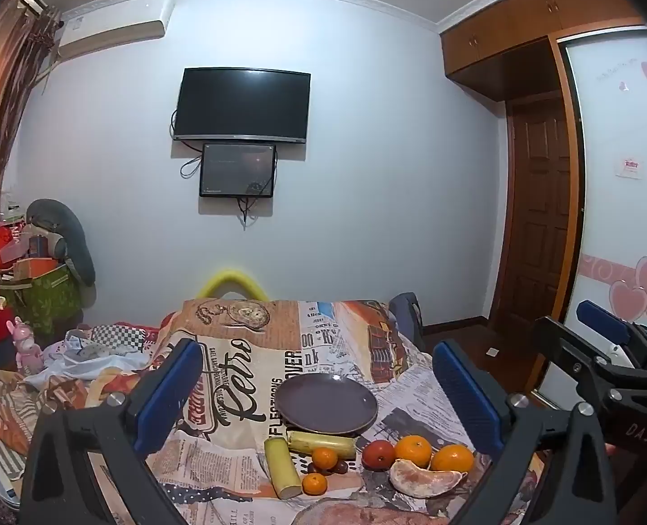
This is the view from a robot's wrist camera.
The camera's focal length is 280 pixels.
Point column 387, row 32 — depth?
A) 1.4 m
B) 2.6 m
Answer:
A
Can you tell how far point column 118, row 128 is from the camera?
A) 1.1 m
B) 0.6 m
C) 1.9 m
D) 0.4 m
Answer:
A
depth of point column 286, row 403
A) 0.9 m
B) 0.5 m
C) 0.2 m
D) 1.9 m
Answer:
B
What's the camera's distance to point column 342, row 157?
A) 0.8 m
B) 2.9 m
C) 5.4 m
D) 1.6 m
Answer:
D
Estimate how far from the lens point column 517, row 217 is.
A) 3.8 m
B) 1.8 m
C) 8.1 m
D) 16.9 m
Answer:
B
